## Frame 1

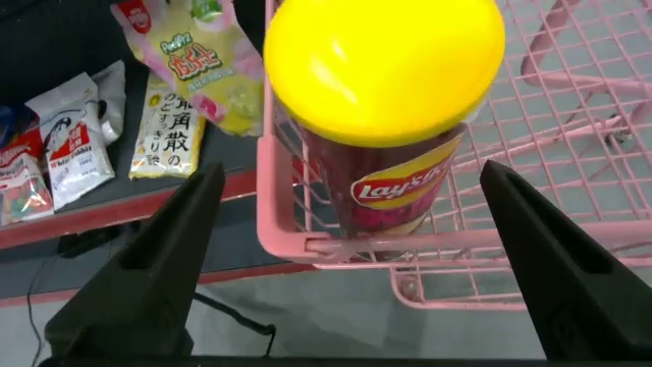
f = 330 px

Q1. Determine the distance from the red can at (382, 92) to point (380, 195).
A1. approx 2 in

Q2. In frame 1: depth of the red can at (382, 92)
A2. Looks like 3 in.

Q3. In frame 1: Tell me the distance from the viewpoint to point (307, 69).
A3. It's roughly 4 in from the lens.

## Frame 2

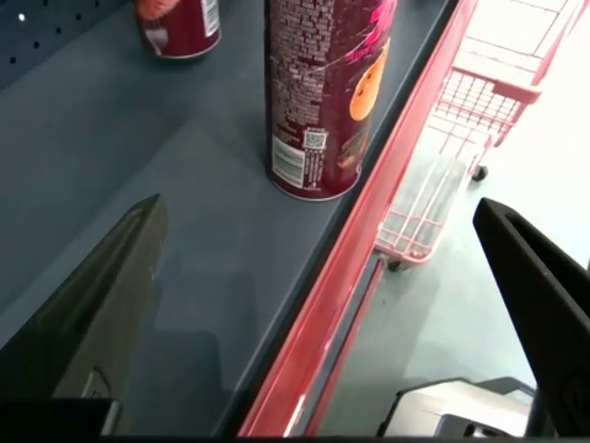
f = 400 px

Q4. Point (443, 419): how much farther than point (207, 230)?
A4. Roughly 23 in.

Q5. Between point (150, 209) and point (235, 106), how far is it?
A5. It comes to 9 in.

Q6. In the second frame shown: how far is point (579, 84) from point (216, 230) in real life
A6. ~77 in

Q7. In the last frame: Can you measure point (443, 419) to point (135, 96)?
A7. Just about 34 in.

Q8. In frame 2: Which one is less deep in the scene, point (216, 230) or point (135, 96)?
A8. Point (216, 230) is closer to the camera.

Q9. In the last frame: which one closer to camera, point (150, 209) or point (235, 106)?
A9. Looks like point (150, 209).

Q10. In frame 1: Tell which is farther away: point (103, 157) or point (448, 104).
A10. Point (103, 157) is further away.

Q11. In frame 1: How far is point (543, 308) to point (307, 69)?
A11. Roughly 3 in in a straight line.

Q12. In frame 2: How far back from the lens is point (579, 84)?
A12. Point (579, 84) sits about 66 in away.

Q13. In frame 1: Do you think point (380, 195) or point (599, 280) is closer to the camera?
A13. Closer: point (599, 280)

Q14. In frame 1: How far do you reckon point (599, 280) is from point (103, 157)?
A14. It comes to 26 in.

